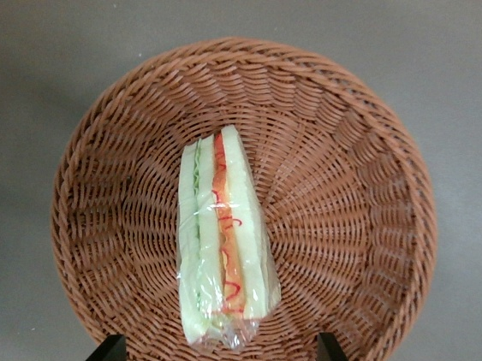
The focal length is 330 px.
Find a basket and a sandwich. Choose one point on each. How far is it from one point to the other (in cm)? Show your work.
Basket: at (353, 214), depth: about 28.0 cm
Sandwich: at (223, 239), depth: about 19.8 cm
Gap in the image plane: about 9.9 cm
Depth gap = 28.0 - 19.8 = 8.2 cm
Straight-line distance = sqrt(gap in the image plane^2 + depth gap^2) = sqrt(9.9^2 + 8.2^2) = 12.9 cm
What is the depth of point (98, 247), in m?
0.28
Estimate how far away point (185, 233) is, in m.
0.21
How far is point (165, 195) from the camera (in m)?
0.29
